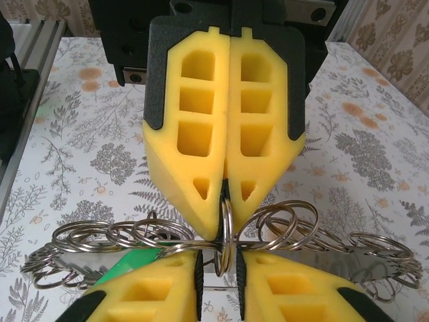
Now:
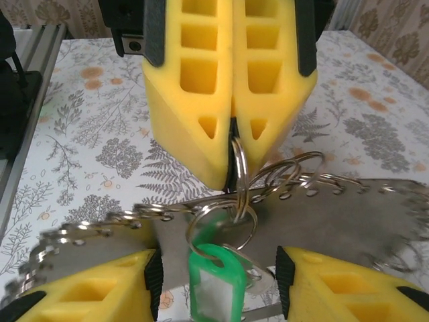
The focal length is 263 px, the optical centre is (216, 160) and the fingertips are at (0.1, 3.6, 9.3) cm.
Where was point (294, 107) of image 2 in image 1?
[281, 169]
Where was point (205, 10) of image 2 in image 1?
[203, 75]
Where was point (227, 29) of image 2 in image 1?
[223, 94]
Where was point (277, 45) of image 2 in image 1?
[269, 108]
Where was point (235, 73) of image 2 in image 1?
[229, 136]
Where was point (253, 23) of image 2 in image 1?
[248, 88]
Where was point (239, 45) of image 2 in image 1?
[234, 109]
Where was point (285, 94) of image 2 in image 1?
[274, 158]
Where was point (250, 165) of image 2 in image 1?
[237, 225]
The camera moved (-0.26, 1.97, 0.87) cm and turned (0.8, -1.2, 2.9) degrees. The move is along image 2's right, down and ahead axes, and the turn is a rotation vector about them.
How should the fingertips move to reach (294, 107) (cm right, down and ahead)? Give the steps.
Match in image 1: (281, 169)
Lens distortion: small
Without the rotation = (281, 169) rotated by (-0.8, 1.2, -2.9) degrees = (287, 169)
Parallax in y = 169 − 107 = 62 px
Pixels from centre = 169 − 160 = 9 px
Depth = (focal length × move down − pixels from centre × move ahead) / parallax = (263 × 1.97 − 9 × 0.87) / 62 = (518.11 − 7.83) / 62 = 510.28 / 62 = 8.2 cm
Right of the camera = (x − centre x) × depth / focal length = (294 − 216) × 8.2 / 263 = 2.4 cm
Down from the camera = (y − centre y) × depth / focal length = (107 − 160) × 8.2 / 263 = -1.7 cm
Offset = (right, down, depth) − fingertips = (2.4, -1.7, 8.2) − (0.1, 3.6, 9.3) = (2.3, -5.3, -1.1) cm
Between the fingers? no
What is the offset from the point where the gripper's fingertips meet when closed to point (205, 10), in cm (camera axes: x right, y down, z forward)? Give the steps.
Match in image 1: (203, 75)
Lens distortion: small
Without the rotation = (203, 75) rotated by (-0.8, 1.2, -2.9) degrees = (204, 80)
Parallax in y = 80 − 10 = 70 px
Pixels from centre = 80 − 160 = -80 px
Depth = (focal length × move down − pixels from centre × move ahead) / parallax = (263 × 1.97 − (-80) × 0.87) / 70 = (518.11 − (-69.6)) / 70 = 587.71 / 70 = 8.4 cm
Right of the camera = (x − centre x) × depth / focal length = (205 − 216) × 8.4 / 263 = -0.4 cm
Down from the camera = (y − centre y) × depth / focal length = (10 − 160) × 8.4 / 263 = -4.8 cm
Offset = (right, down, depth) − fingertips = (-0.4, -4.8, 8.4) − (0.1, 3.6, 9.3) = (-0.5, -8.4, -0.9) cm
Between the fingers? no
